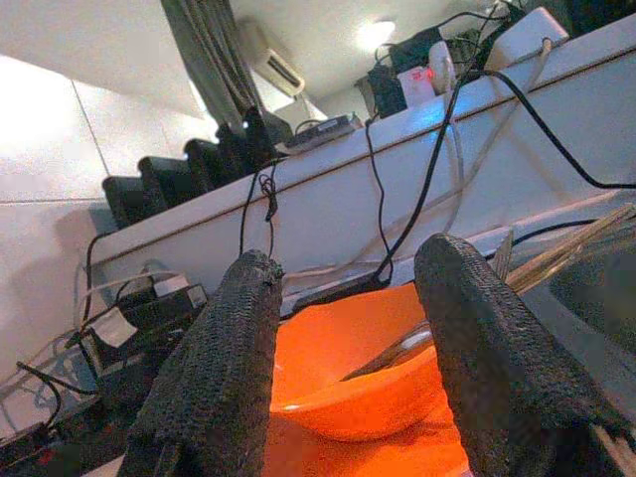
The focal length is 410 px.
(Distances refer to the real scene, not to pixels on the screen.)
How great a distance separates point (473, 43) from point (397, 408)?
0.534 m

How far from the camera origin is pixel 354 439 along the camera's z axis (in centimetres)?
23.4

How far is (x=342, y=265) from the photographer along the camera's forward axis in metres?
0.606

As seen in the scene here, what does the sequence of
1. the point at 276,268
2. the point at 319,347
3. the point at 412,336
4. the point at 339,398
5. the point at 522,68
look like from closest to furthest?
the point at 276,268 → the point at 339,398 → the point at 412,336 → the point at 319,347 → the point at 522,68

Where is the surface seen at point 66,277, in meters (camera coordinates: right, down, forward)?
(-0.419, 0.062, 0.661)

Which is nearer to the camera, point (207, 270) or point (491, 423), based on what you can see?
point (491, 423)

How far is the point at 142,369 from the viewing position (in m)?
0.403

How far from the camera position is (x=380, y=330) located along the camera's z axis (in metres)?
0.344

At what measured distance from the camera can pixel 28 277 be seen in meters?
0.604

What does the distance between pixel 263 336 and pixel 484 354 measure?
0.041 meters

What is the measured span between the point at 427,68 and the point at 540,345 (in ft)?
1.940

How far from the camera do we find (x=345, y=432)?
23.0 centimetres

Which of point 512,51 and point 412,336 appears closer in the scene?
point 412,336

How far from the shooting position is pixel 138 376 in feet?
1.316

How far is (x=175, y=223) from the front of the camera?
2.140ft

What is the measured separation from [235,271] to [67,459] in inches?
16.32

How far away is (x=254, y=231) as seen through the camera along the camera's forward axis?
633 millimetres

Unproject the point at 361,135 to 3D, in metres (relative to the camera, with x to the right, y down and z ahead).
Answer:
(0.057, -0.145, 0.559)

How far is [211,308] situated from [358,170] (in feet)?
1.702

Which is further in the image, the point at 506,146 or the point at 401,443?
the point at 506,146

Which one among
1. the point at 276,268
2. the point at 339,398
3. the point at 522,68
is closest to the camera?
the point at 276,268

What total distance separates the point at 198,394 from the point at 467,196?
55.1 cm

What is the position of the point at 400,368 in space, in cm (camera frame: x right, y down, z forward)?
(4.0, 6.3, 19.7)
